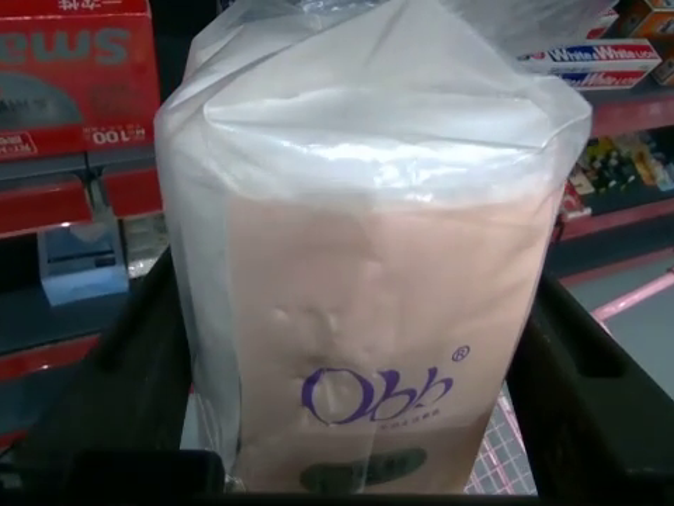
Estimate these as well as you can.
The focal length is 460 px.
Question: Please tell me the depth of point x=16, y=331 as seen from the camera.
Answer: ~0.654 metres

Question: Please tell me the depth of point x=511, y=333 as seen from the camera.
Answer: ~0.087 metres

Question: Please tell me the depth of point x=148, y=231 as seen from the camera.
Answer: ~0.727 metres

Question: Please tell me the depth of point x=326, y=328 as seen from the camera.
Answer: ~0.078 metres

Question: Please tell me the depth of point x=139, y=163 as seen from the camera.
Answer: ~0.353 metres

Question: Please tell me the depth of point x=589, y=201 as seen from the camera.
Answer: ~1.025 metres

